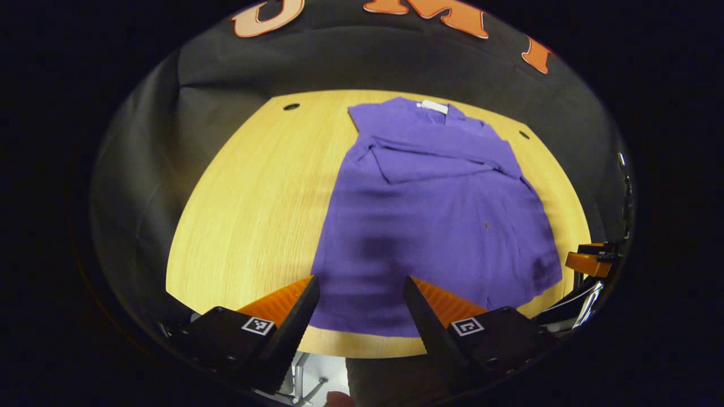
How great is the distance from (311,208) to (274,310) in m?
0.185

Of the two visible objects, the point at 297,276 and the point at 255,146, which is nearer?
the point at 297,276

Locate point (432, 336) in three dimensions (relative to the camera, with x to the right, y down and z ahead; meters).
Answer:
(0.037, 0.074, 0.066)

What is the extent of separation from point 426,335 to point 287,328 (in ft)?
0.245

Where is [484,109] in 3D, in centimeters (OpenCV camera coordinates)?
(45.1, -41.5, 45.1)

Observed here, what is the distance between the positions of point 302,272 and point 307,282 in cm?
8.1

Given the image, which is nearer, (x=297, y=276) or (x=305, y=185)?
(x=297, y=276)

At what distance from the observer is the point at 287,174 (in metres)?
0.290

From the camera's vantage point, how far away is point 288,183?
0.279 m

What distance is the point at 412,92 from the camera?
469 mm

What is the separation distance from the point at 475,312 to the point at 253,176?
1.229ft

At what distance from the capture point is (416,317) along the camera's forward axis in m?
0.098

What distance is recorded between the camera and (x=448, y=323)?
0.069 meters

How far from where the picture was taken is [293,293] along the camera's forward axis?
0.108 meters

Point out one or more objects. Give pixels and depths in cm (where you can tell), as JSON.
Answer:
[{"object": "white label", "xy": [434, 106]}, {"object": "purple garment", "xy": [435, 226], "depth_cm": 22.3}, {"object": "light wooden counter", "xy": [254, 214], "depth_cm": 24.8}]

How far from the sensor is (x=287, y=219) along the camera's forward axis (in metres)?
0.243

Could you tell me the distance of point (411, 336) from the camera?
5.98 inches

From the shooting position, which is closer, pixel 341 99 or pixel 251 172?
pixel 251 172
